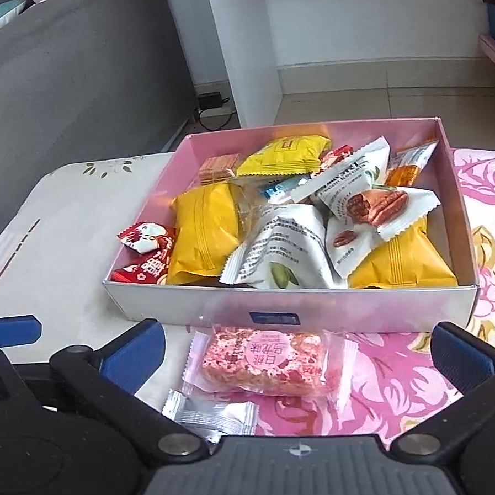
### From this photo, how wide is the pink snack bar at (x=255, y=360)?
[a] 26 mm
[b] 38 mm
[b]

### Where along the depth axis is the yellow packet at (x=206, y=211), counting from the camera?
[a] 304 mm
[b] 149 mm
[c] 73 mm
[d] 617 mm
[a]

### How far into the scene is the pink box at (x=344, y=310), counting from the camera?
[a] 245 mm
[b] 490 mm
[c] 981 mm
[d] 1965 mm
[a]

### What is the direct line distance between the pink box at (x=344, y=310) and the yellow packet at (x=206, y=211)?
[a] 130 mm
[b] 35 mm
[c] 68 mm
[a]

